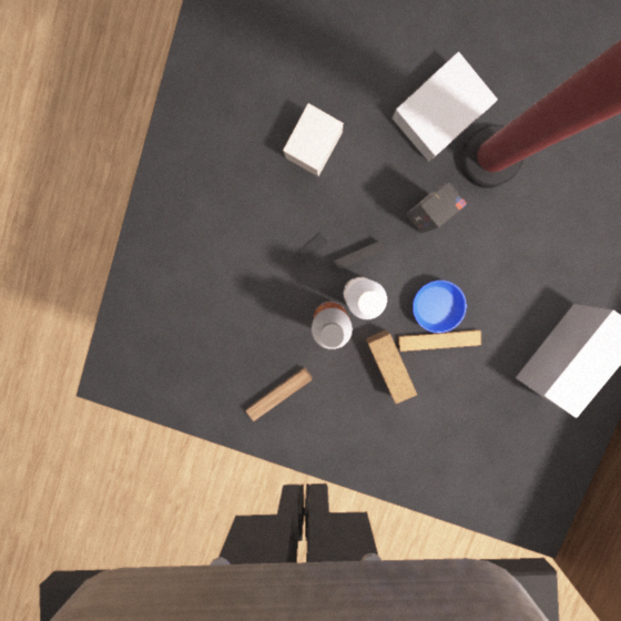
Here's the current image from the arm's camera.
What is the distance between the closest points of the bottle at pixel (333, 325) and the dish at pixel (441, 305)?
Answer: 10 cm.
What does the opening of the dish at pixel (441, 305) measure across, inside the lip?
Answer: 8 cm.
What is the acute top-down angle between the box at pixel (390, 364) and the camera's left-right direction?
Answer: 65 deg.
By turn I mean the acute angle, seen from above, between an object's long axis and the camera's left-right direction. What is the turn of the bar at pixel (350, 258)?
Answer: 23 deg.
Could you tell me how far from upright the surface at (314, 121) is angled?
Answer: 90 deg.
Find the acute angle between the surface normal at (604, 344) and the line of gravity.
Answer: 0 deg.
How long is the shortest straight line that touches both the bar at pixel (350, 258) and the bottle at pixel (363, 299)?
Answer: 2 cm.
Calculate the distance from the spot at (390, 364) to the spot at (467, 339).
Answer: 13 cm.
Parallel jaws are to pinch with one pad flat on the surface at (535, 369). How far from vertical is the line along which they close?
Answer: 90 deg.
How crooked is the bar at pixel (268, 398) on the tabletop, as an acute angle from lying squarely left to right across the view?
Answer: 37 deg.
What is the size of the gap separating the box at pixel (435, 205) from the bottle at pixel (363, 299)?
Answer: 11 cm.
